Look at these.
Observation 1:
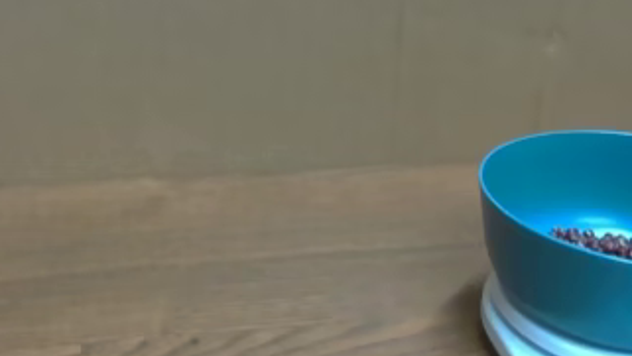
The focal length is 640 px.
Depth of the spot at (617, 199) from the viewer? ~41.0 cm
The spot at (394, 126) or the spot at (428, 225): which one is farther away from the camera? the spot at (394, 126)
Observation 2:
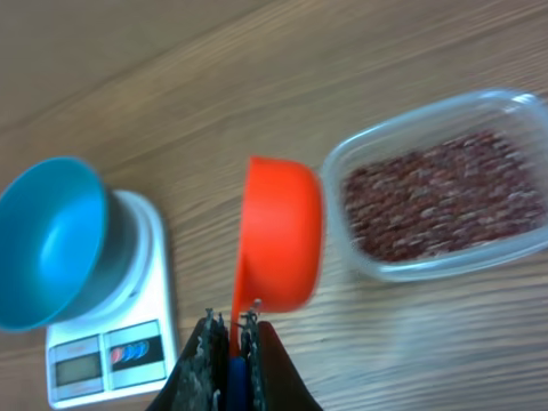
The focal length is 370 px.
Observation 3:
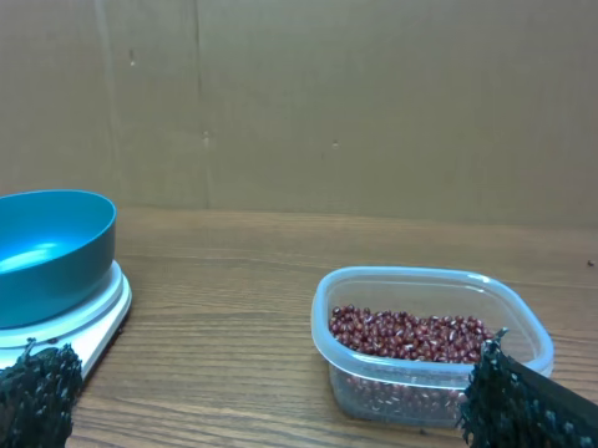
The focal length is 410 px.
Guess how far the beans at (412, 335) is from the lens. ~31.6 cm
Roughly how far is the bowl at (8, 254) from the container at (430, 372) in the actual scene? ~40.6 cm
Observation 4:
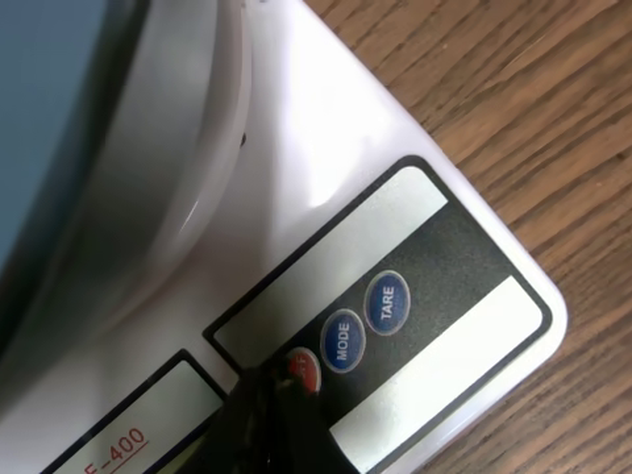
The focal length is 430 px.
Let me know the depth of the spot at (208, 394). ~10.4 cm
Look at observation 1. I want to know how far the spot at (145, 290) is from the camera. ~43.5 cm
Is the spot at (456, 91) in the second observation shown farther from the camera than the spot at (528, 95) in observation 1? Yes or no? no
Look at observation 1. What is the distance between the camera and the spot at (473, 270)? ~45.2 cm
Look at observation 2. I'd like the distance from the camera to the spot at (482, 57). ~36.2 cm
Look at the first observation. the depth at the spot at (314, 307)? ~41.2 cm
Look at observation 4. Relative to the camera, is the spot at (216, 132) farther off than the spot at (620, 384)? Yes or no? no
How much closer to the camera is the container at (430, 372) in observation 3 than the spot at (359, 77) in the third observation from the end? 15.1 cm
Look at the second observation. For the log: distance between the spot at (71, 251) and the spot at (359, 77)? ~36.5 cm
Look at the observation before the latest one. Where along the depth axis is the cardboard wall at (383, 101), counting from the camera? ~56.0 cm
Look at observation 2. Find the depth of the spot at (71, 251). ~39.3 cm
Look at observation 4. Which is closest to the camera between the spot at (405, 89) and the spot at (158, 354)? the spot at (158, 354)
